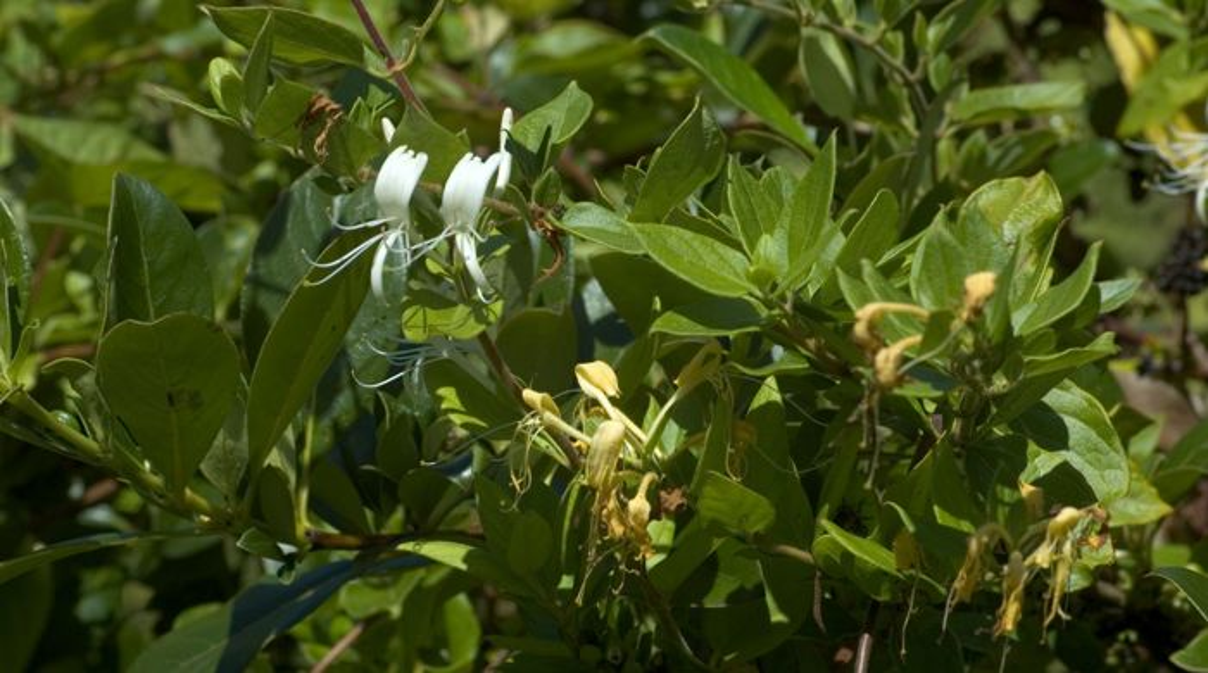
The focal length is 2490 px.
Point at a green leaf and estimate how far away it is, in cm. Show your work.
Pixel: (302, 345)
Opposite edges: (249, 468), (361, 233)
Size in the image = √((361 - 249)² + (468 - 233)²) = 260 px
Real size ≈ 7.3 cm
Distance = focal length · real size / size in the image = 2490 · 7.3 / 260 = 69.9 cm
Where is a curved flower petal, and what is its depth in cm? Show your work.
Pixel: (504, 152)
Opposite edges: (499, 194), (506, 107)
Size in the image = √((506 - 499)² + (194 - 107)²) = 87 px
Real size ≈ 2.3 cm
Distance = focal length · real size / size in the image = 2490 · 2.3 / 87 = 65.8 cm
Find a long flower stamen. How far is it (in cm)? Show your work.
Pixel: (342, 259)
Opposite edges: (308, 282), (385, 235)
Size in the image = √((385 - 308)² + (282 - 235)²) = 90 px
Real size ≈ 2.5 cm
Distance = focal length · real size / size in the image = 2490 · 2.5 / 90 = 69.2 cm
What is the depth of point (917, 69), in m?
0.881
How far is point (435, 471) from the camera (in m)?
0.759
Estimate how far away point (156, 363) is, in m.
0.676
